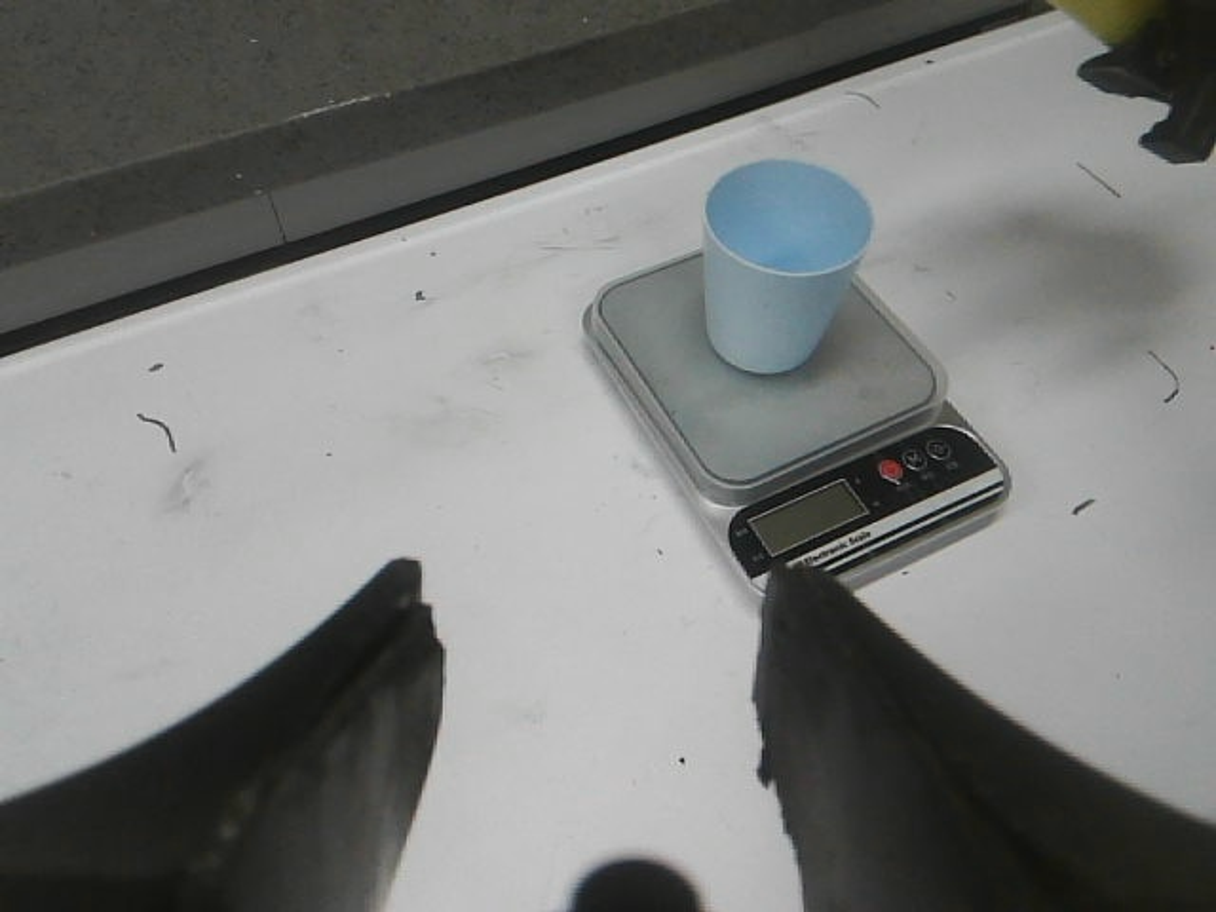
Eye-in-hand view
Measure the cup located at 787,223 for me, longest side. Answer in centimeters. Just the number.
9.8
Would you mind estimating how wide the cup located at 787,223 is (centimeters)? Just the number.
6.7
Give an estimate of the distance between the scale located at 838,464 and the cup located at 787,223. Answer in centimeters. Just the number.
11.8
